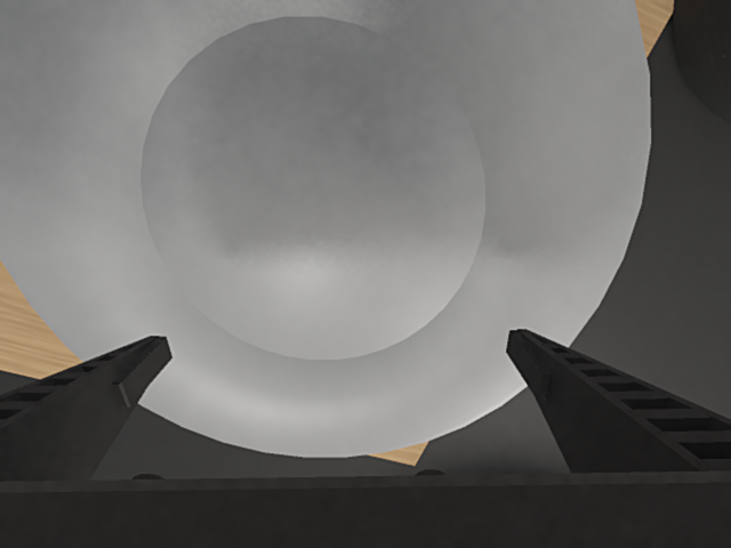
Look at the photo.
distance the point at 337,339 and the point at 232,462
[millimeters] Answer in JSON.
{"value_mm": 116}
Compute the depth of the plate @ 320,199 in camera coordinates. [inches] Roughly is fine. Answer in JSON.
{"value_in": 5}
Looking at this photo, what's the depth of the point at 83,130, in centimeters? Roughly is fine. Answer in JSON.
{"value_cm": 12}
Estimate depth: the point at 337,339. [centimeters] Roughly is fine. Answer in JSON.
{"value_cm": 16}
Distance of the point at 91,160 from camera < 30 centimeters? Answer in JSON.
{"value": true}
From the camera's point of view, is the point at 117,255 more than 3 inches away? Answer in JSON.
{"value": true}
